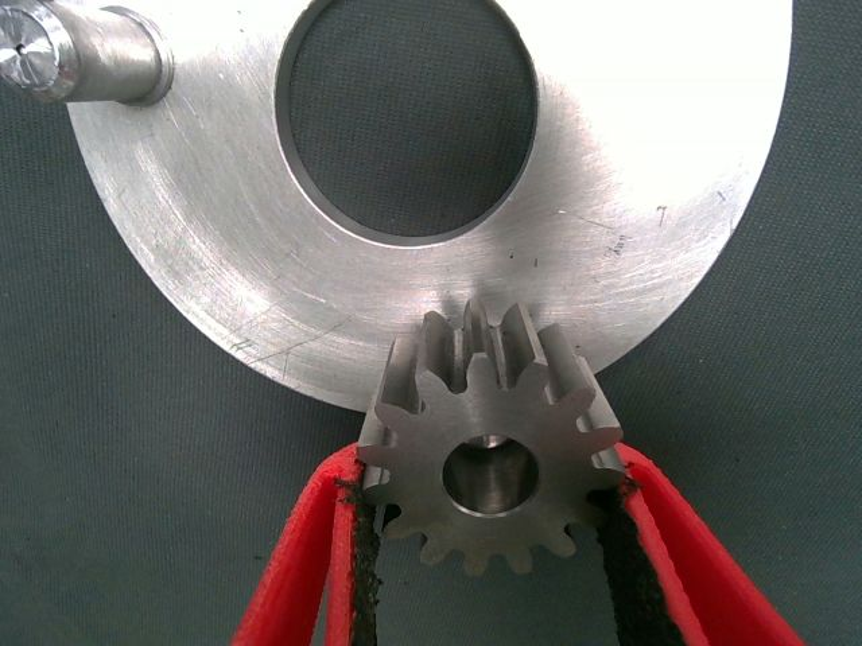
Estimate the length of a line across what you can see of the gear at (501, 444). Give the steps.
Physical size ≈ 3.9 cm
Opposite edges: (375, 397), (613, 486)
Size in the image = √((613 − 375)² + (486 − 397)²) = 254 px
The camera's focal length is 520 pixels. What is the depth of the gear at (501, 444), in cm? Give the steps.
Depth = focal length × physical size / size in the image = 520 × 3.9 / 254 = 8.0 cm
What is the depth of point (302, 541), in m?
0.070
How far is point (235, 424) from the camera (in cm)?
14.0
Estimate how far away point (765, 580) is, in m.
0.148
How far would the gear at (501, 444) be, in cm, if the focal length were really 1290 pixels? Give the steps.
Depth = focal length × physical size / size in the image = 1290 × 3.9 / 254 = 19.8 cm
